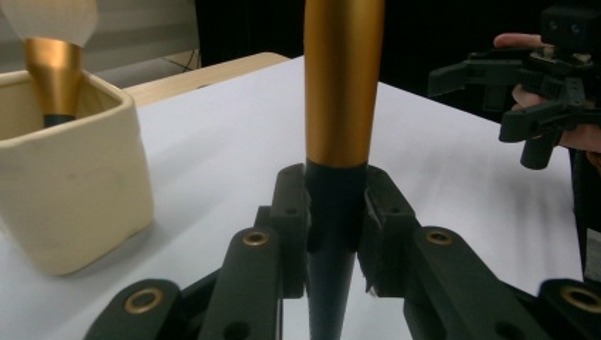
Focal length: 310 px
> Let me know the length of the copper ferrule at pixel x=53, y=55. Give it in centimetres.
About 4.5 cm.
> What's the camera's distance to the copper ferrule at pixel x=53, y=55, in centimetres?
It's roughly 18.8 cm from the lens.
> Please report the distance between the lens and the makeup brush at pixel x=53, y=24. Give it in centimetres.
I'd estimate 18.3 cm.
